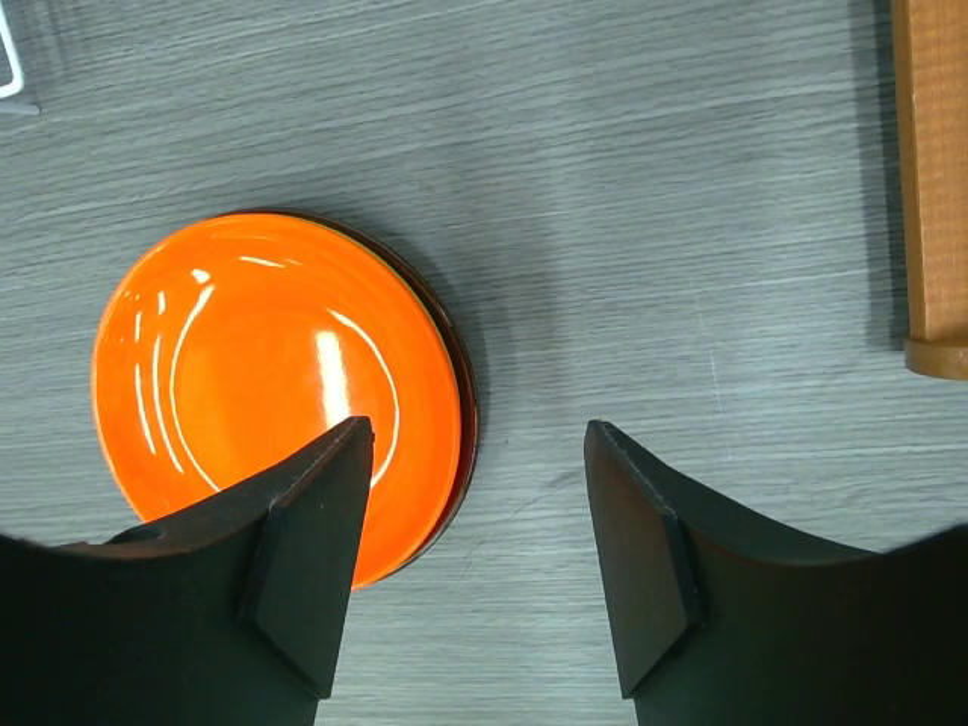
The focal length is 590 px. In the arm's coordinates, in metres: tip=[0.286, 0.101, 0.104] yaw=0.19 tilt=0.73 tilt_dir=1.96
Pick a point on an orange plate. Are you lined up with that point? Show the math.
Orange plate: pixel (257, 378)
Where the gripper would land if lowered straight down: (518, 371)
Offset right in the image ≈ -0.105 m
Offset up in the image ≈ -0.004 m
Image right, in the arm's axes = (cos(yaw), sin(yaw)) = (cos(0.19), sin(0.19)) = (0.982, 0.189)
Image up, in the arm's axes = (-sin(yaw), cos(yaw)) = (-0.189, 0.982)
Move = offset right × image right + offset up × image up = -0.105 × (0.982, 0.189) + (-0.004) × (-0.189, 0.982) = (-0.102, -0.024) m
Goal = tip + move = (0.286, 0.101) + (-0.102, -0.024) = (0.184, 0.077) m
Length of the move = √((-0.102)² + (-0.024)²) = 0.105 m
Lined up (within 0.02 m)? 0.105 ≥ 0.02, so no
